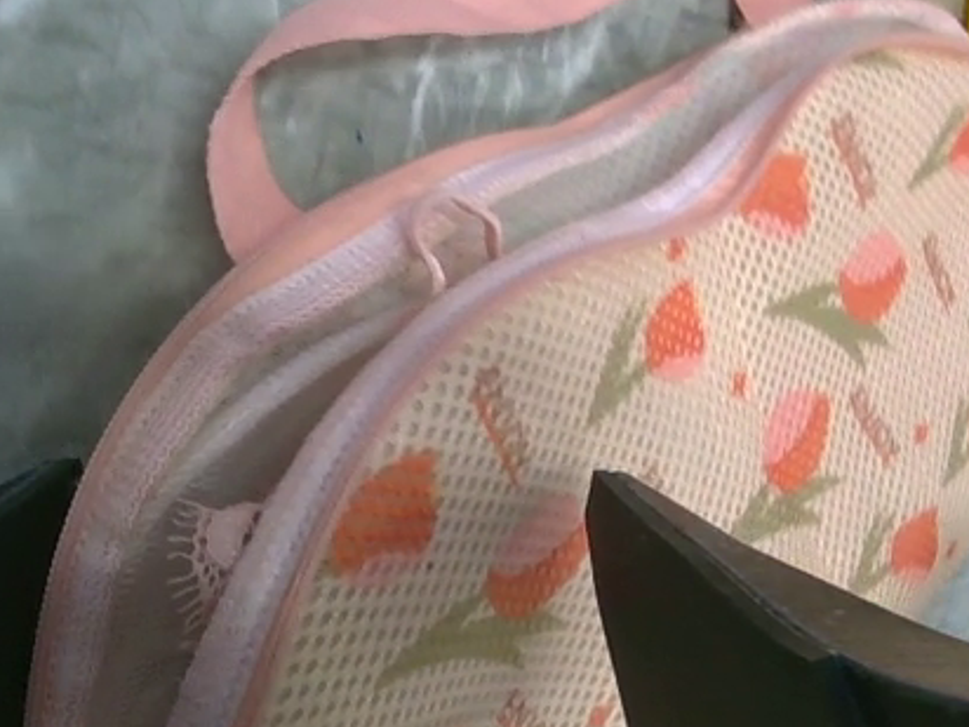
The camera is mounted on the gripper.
can u tell if the bag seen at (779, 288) is left or right of gripper
Reply in plain English. Answer: The bag? right.
can u tell if the beige printed fabric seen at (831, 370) is left or right of gripper
Reply in plain English. Answer: The beige printed fabric? right.
Project the fingertip-to-beige printed fabric vector onto the approach axis: how long is it? Reply in plain English. Answer: Something like 5 centimetres.
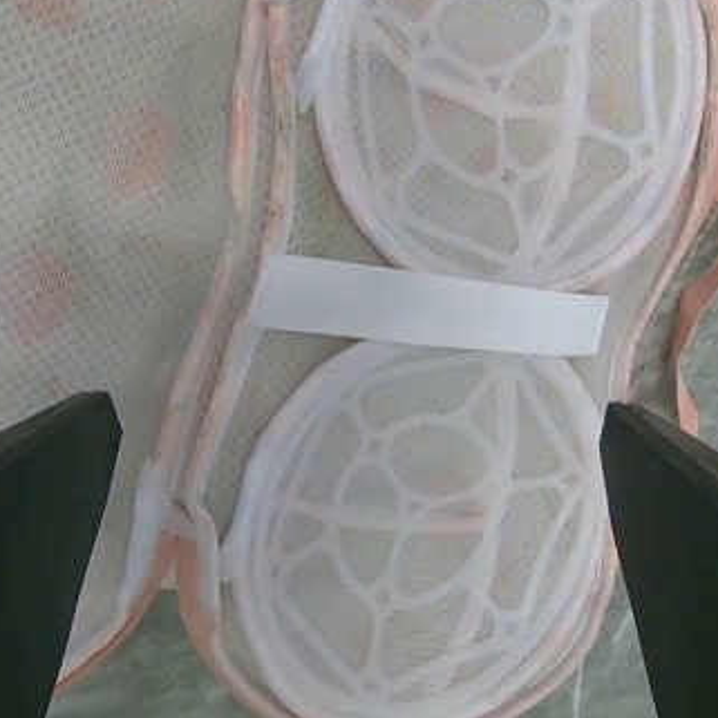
can u tell if the laundry bag seen at (68, 97) is left or right of gripper
Reply in plain English. Answer: The laundry bag seen at (68, 97)? left.
Project the fingertip-to-laundry bag seen at (68, 97) vector onto the approach axis: how long is it? Reply in plain English. Answer: Something like 12 centimetres.
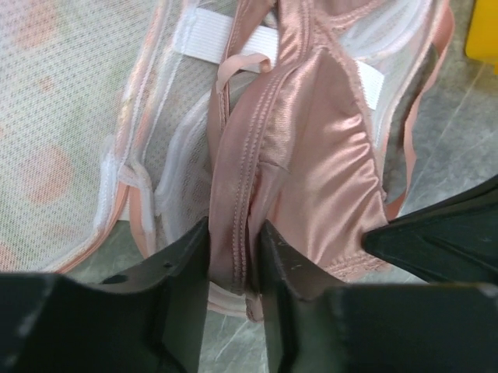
can u tell if the bag seen at (305, 153) is left or right of gripper
Reply in plain English. Answer: The bag seen at (305, 153)? right.
Project the fingertip-to-bag seen at (305, 153) vector onto the approach axis: how long is it? Reply in plain English. Answer: Something like 4 centimetres.
